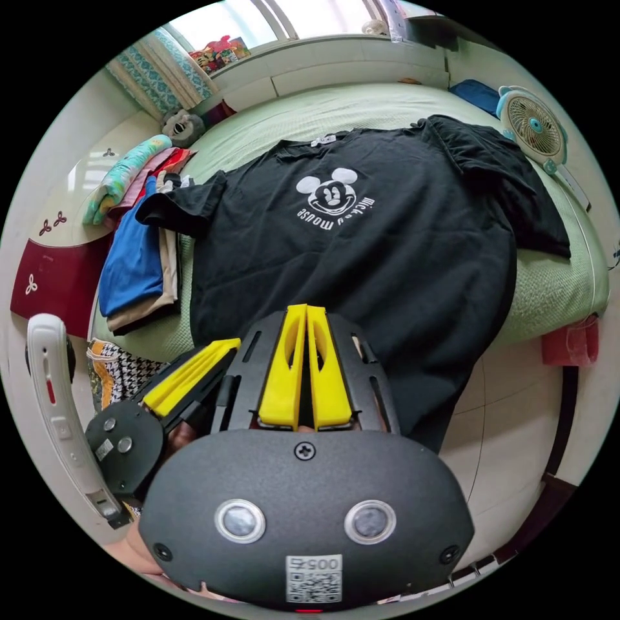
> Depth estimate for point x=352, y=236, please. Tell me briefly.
Estimated at 237 mm.
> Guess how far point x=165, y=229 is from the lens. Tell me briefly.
The camera is 300 mm from point x=165, y=229.
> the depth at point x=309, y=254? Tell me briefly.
Around 249 mm.
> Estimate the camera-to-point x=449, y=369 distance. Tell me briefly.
It's about 170 mm away.
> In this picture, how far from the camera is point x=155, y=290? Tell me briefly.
It's about 286 mm away.
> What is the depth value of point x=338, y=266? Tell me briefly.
232 mm or so.
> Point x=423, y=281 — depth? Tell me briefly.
Maybe 199 mm.
